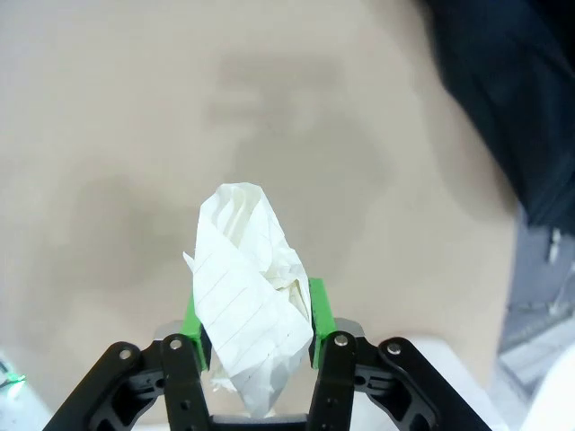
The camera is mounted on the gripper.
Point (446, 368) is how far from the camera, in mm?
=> 251 mm
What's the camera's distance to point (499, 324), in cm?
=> 31.8 cm
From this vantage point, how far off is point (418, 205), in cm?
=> 24.9 cm
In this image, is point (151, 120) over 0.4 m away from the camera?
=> No
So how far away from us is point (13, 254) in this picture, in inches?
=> 9.0 in
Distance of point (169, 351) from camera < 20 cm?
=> Yes
